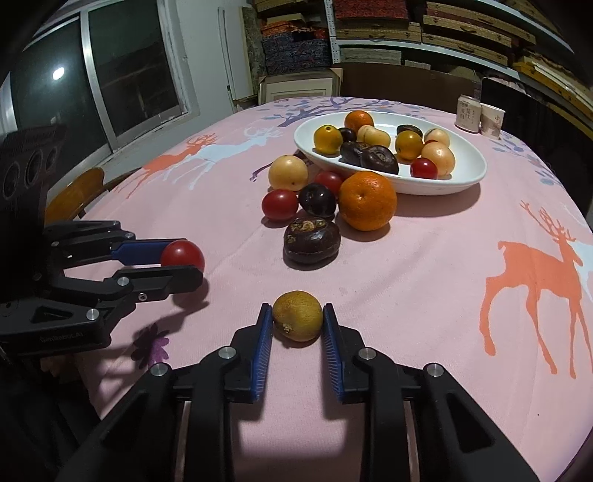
Input: What distance separates the small yellow-brown fruit seen at (297,321) from the camera? Measure in centimeters.
Output: 11.1
Input: What distance separates the spot at (433,347) from the camera? Measure in centimeters.
Output: 10.6
Input: What distance separates the spot at (471,346) from the camera? Measure in centimeters.
Output: 9.9
Input: What distance separates the spot at (298,169) from the camera? Measure in centimeters.
Output: 21.5
Input: What distance separates the spot at (360,89) from the camera? Measure in centimeters.
Output: 111.5
Input: What distance separates the spot at (357,66) from the camera? Measure in centimeters.
Output: 102.6
Input: how far away is the spot at (333,434) from the camera in this shot
Measure in centimeters.
Output: 8.3
